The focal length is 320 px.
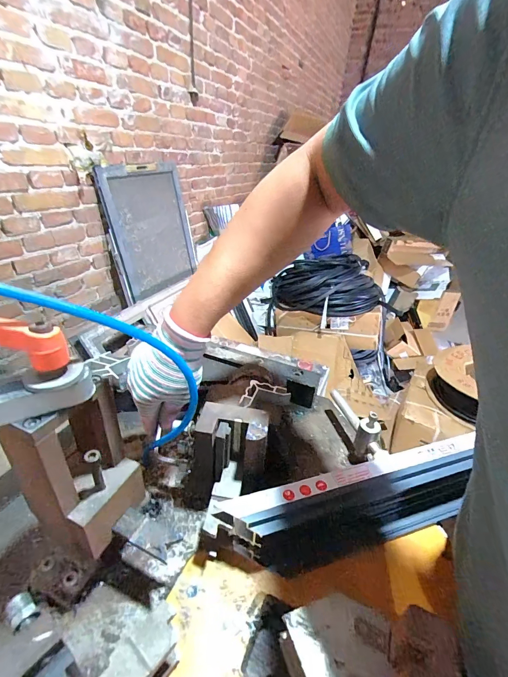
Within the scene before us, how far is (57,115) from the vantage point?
3.398ft

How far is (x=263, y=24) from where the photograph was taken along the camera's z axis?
6.234 ft

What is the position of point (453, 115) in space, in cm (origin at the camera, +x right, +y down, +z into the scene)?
(11.3, -12.6, 18.2)

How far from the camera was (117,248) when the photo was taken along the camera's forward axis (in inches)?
52.64

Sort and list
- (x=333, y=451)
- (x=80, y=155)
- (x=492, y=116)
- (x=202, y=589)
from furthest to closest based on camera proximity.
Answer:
(x=80, y=155) > (x=333, y=451) > (x=202, y=589) > (x=492, y=116)

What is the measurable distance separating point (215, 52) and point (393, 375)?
2.014m

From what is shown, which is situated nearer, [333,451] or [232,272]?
[232,272]

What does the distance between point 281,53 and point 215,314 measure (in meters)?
2.712

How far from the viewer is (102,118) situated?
3.828ft

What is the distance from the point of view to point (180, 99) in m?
1.471

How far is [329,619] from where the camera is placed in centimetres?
26.5

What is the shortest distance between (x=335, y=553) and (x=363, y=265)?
1745 mm

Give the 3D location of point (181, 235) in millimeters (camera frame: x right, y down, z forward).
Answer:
(-386, -555, 1721)

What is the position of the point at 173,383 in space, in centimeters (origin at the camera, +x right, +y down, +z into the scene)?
(-8.9, 5.0, 35.5)

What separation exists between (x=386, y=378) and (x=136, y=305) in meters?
1.534

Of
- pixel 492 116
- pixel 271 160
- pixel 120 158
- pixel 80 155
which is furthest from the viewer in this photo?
pixel 271 160

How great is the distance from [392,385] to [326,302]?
0.723m

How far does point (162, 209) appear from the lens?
1550mm

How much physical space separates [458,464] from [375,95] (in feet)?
1.344

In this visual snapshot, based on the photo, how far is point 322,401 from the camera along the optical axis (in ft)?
1.938

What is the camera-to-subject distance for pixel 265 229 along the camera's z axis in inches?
13.26

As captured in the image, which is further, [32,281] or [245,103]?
[245,103]
